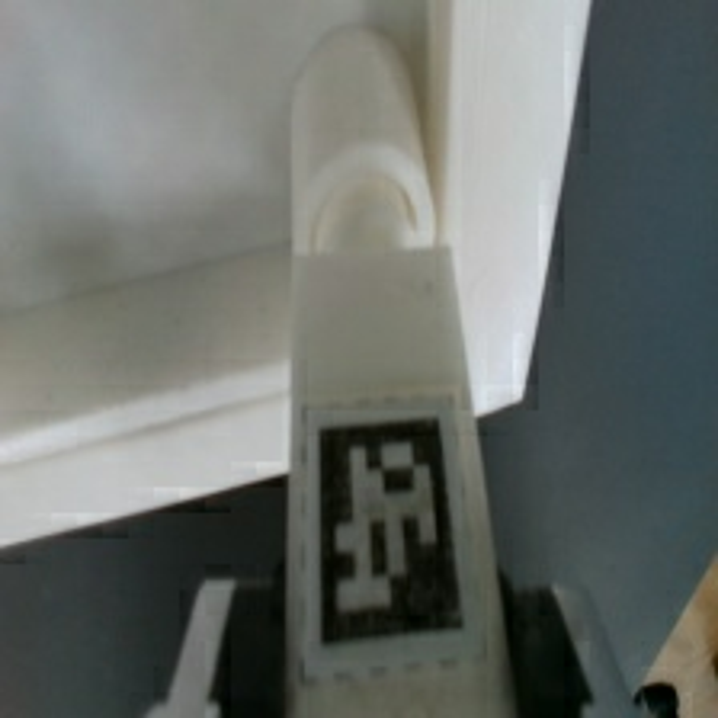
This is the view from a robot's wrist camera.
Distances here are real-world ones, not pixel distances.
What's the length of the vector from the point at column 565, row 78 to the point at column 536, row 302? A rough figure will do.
4cm
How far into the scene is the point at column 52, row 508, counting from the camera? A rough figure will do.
15cm
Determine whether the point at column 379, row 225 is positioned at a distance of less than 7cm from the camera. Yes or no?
no
